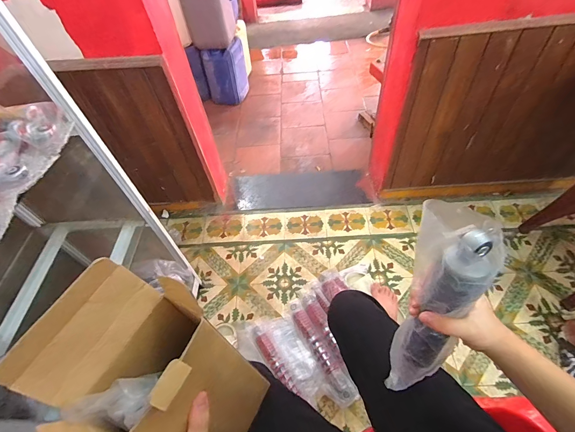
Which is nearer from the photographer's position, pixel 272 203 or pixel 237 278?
pixel 237 278

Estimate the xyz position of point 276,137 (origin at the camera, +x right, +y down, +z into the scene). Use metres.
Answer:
(-0.075, -0.519, 1.987)

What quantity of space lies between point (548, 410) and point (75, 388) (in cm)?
51.5

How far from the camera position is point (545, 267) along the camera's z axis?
1.227 metres

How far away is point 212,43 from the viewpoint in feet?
6.196

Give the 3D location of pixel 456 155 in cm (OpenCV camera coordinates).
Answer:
(72.4, -25.7, 129.2)

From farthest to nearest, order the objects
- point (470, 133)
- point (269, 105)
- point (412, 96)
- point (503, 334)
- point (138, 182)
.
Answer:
point (269, 105)
point (138, 182)
point (470, 133)
point (412, 96)
point (503, 334)

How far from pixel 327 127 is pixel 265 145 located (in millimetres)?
424

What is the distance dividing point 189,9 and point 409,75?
4.644 feet

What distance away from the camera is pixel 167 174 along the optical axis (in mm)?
1362

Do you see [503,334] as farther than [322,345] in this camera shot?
No

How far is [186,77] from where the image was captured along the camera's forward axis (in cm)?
114.0

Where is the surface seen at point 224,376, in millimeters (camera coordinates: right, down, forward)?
(-76, 194, 365)

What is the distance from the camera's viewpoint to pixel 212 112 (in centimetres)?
225.1

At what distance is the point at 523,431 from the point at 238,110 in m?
2.177

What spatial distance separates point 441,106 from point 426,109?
0.183ft

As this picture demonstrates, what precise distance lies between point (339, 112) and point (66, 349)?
81.08 inches

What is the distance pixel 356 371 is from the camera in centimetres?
64.3

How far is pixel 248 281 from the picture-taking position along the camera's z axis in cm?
129.6

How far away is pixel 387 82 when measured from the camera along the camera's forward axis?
1178 millimetres

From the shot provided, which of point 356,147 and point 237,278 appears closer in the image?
point 237,278

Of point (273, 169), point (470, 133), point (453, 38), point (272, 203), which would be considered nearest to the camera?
point (453, 38)

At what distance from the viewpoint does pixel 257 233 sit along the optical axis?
1.445 meters
